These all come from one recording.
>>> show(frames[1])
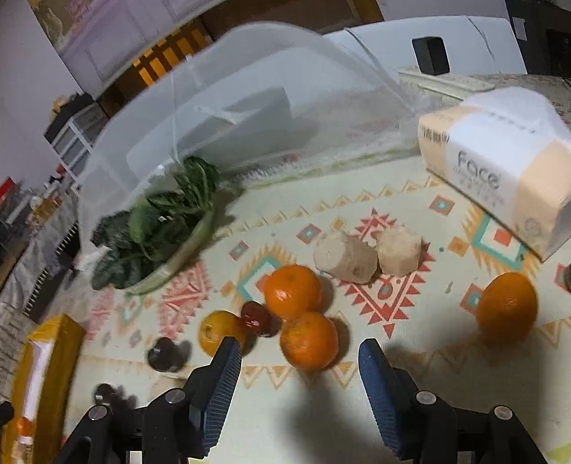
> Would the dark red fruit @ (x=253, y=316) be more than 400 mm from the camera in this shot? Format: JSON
{"value": false}
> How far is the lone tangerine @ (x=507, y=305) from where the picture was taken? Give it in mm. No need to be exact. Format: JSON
{"value_mm": 93}
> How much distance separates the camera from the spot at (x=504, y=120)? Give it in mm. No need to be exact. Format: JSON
{"value_mm": 138}
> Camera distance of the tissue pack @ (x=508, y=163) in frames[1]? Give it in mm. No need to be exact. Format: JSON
{"value_mm": 122}
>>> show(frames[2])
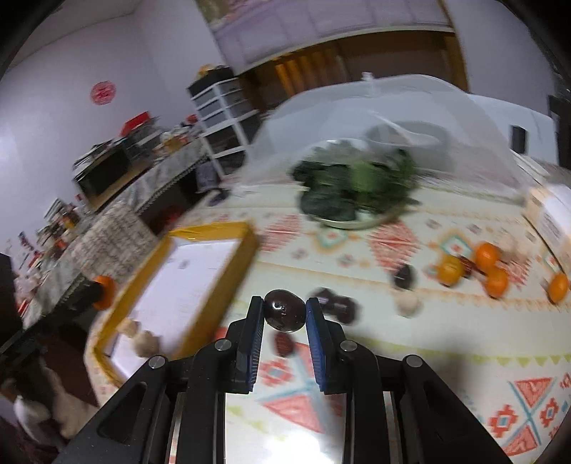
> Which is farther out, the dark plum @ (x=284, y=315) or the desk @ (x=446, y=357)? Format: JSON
{"value": "desk"}
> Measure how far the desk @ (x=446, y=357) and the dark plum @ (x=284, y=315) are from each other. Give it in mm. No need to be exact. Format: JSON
{"value_mm": 167}
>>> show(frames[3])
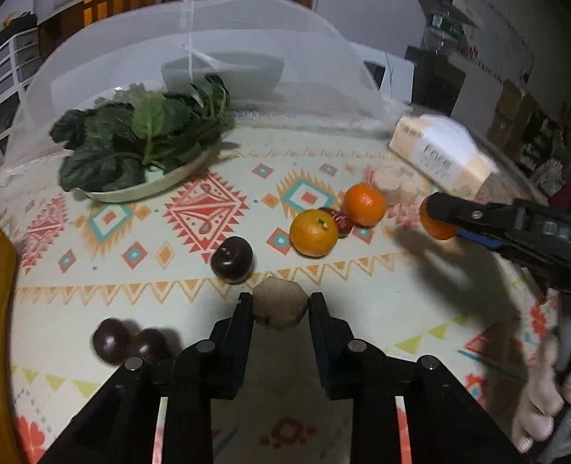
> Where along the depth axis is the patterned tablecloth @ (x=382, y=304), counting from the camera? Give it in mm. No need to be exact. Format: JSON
{"value_mm": 157}
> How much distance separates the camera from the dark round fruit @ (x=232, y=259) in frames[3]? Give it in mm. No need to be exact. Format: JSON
{"value_mm": 141}
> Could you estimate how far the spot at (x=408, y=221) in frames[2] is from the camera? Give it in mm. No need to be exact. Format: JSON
{"value_mm": 288}
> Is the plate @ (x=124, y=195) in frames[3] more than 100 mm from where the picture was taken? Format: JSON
{"value": true}
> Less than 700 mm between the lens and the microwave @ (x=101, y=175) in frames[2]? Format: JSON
{"value": false}
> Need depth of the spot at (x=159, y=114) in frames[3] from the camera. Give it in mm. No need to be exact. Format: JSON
{"value_mm": 179}
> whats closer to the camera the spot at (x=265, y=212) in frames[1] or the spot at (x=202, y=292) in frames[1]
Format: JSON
{"value": "spot at (x=202, y=292) in frames[1]"}
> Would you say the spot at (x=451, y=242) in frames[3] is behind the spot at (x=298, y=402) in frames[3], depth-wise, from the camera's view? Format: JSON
{"value": true}
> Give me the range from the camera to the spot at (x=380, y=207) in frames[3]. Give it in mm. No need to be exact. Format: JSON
{"value_mm": 187}
